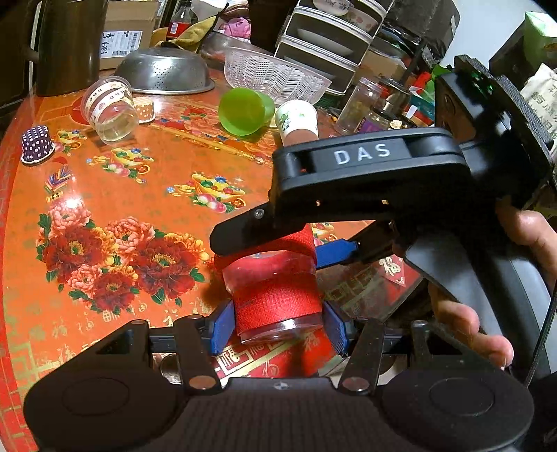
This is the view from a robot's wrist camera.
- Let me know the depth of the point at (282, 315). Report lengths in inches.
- 5.1 inches
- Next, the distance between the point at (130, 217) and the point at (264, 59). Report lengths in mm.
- 360 millimeters
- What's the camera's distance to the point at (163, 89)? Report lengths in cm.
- 38.9 centimeters
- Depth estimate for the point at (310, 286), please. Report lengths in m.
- 0.143 meters
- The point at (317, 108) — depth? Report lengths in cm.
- 61.7 centimeters
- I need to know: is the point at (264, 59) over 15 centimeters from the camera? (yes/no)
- Yes
